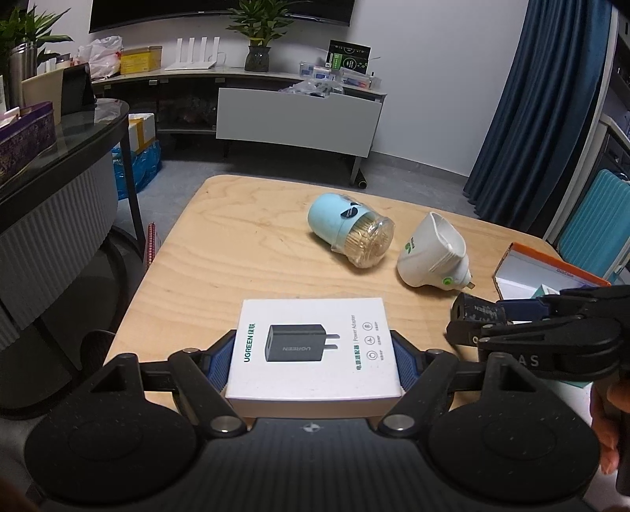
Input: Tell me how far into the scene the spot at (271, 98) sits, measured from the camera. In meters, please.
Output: ~0.904 meters
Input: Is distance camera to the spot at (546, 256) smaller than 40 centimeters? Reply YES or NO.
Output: YES
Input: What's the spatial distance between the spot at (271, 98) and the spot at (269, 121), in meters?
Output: ~0.090 meters
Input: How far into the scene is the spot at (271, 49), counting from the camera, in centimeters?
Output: ~111.4 centimeters
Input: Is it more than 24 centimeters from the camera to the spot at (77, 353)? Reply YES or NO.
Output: YES
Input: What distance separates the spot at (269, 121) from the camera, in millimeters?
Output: ~964 millimeters
